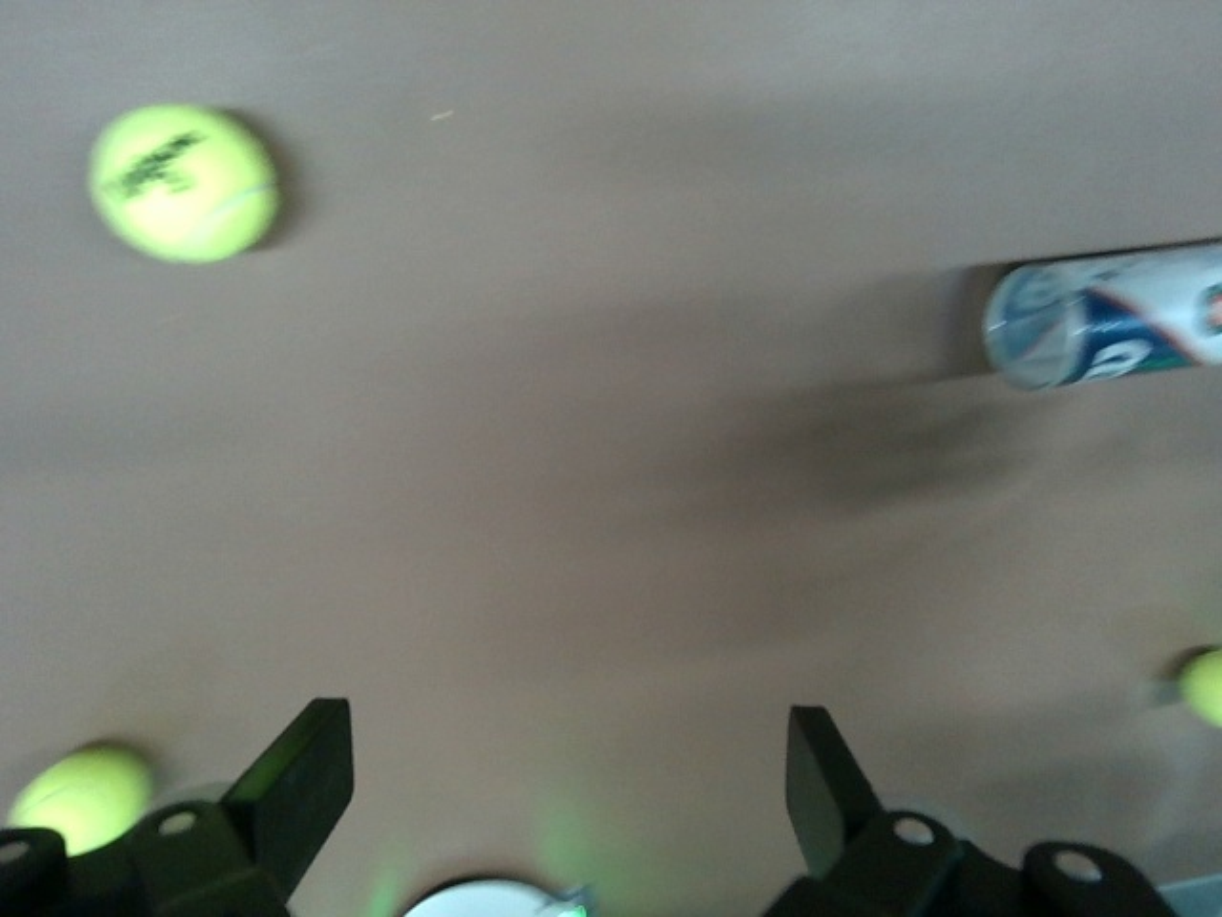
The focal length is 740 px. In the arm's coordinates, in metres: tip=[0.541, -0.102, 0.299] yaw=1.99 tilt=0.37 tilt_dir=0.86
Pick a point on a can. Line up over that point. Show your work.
Can: pixel (1075, 319)
Going straight down, the gripper lands at: (513, 360)
Gap right in the image ≈ 0.322 m
Gap up in the image ≈ 0.023 m
Image right, in the arm's axes = (cos(yaw), sin(yaw)) = (cos(1.99), sin(1.99)) = (-0.407, 0.913)
Image up, in the arm's axes = (-sin(yaw), cos(yaw)) = (-0.913, -0.407)
Move = gap right × image right + gap up × image up = 0.322 × (-0.407, 0.913) + 0.023 × (-0.913, -0.407) = (-0.152, 0.285) m
Goal = tip + move = (0.541, -0.102) + (-0.152, 0.285) = (0.389, 0.183) m
Length of the move = √((-0.152)² + 0.285²) = 0.323 m
Lined up before the move (within 0.02 m)? 0.323 ≥ 0.02, so no
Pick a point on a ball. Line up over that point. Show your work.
Ball: pixel (180, 176)
Going straight down, the gripper lands at: (513, 360)
Gap right in the image ≈ -0.140 m
Gap up in the image ≈ 0.111 m
Image right, in the arm's axes = (cos(yaw), sin(yaw)) = (cos(1.99), sin(1.99)) = (-0.407, 0.913)
Image up, in the arm's axes = (-sin(yaw), cos(yaw)) = (-0.913, -0.407)
Move = gap right × image right + gap up × image up = -0.140 × (-0.407, 0.913) + 0.111 × (-0.913, -0.407) = (-0.044, -0.173) m
Goal = tip + move = (0.541, -0.102) + (-0.044, -0.173) = (0.497, -0.275) m
Length of the move = √((-0.044)² + (-0.173)²) = 0.179 m
Lined up before the move (within 0.02 m)? 0.179 ≥ 0.02, so no
